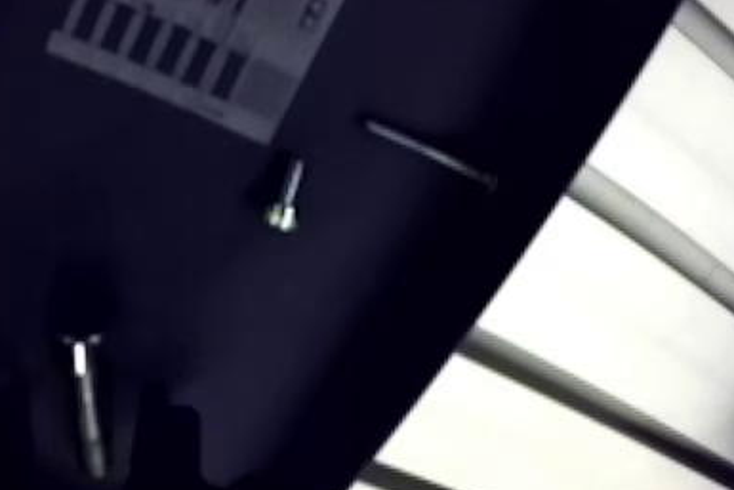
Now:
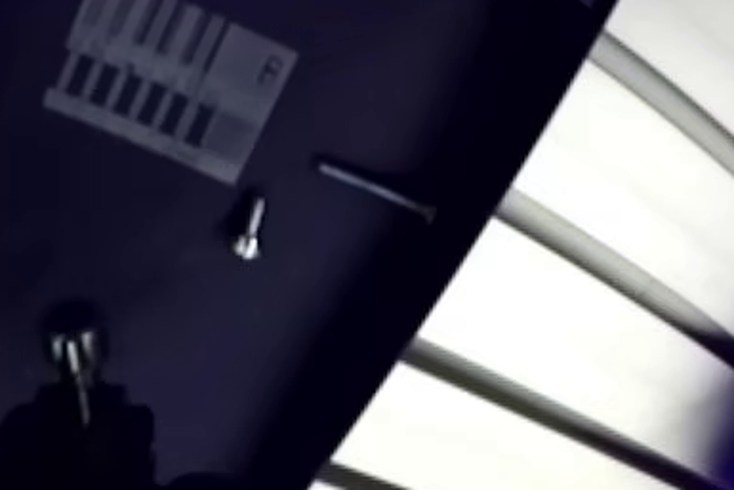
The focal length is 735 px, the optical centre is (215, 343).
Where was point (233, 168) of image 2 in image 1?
[267, 125]
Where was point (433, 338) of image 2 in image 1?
[484, 323]
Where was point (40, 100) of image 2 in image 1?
[43, 44]
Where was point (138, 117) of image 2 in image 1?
[156, 65]
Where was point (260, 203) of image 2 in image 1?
[298, 166]
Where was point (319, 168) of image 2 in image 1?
[366, 126]
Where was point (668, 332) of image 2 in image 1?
[729, 321]
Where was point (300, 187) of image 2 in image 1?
[344, 148]
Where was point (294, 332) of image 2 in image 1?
[332, 315]
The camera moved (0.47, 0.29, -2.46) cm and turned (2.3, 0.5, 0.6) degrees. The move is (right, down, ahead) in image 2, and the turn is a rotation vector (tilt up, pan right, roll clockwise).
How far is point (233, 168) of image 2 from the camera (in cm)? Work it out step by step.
Match in image 1: (267, 125)
Lens distortion: too large to triangulate
Depth ≈ 17.2 cm
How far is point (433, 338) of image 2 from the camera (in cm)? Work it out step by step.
Match in image 1: (484, 323)
Lens distortion: too large to triangulate
Depth ≈ 20.2 cm
